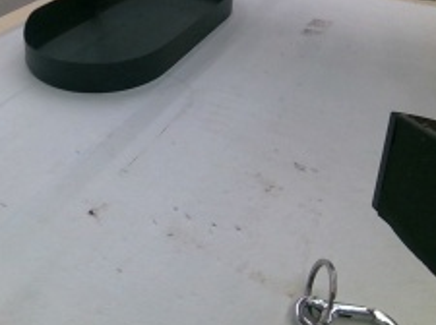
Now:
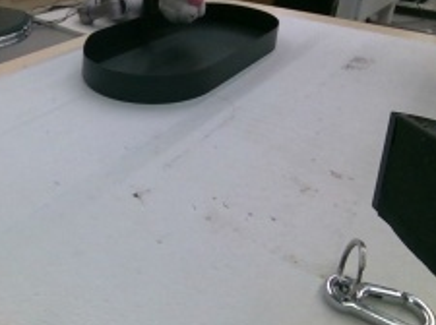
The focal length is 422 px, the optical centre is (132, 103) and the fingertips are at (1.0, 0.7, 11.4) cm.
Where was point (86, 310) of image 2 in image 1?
out of view
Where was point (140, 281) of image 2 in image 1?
[101, 323]
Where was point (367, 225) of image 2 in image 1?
[333, 227]
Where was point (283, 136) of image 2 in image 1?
[244, 123]
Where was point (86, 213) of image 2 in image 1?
[37, 241]
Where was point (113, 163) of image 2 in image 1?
[64, 173]
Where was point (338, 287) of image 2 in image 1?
[308, 309]
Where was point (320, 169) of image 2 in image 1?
[284, 161]
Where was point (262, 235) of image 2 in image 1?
[227, 249]
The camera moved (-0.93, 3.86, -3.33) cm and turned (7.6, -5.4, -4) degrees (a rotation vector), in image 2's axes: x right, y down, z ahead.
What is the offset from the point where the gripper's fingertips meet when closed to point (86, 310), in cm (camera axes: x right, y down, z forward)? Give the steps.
Match in image 1: out of view, so can't triangulate
Depth ≈ 20.8 cm
Right of the camera = (x - centre x) × depth / focal length = (86 - 132) × 20.8 / 422 = -2.3 cm
Down from the camera = (y - centre y) × depth / focal length = (310 - 103) × 20.8 / 422 = 10.2 cm
Offset = (right, down, depth) - fingertips = (-2.3, 10.2, 20.8) - (1.0, 0.7, 11.4) = (-3.3, 9.5, 9.4) cm
Between the fingers? no
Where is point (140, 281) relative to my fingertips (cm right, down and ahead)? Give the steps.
Match in image 1: (101, 323)
Lens distortion: small
Corrected for the turn = (101, 323) rotated by (-7.6, 5.4, 4) degrees = (121, 397)
Shift in y = 397 - 281 = 116 px
Pixels from centre = 397 - 103 = 294 px
Depth = (focal length × move down - pixels from centre × move ahead) / shift = (422 × 3.86 - 294 × (-3.33)) / 116 = (1628.92 - (-979.02)) / 116 = 2607.94 / 116 = 22.5 cm
Right of the camera = (x - centre x) × depth / focal length = (140 - 132) × 22.5 / 422 = 0.4 cm
Down from the camera = (y - centre y) × depth / focal length = (281 - 103) × 22.5 / 422 = 9.5 cm
Offset = (right, down, depth) - fingertips = (0.4, 9.5, 22.5) - (1.0, 0.7, 11.4) = (-0.6, 8.8, 11.1) cm
Between the fingers? no
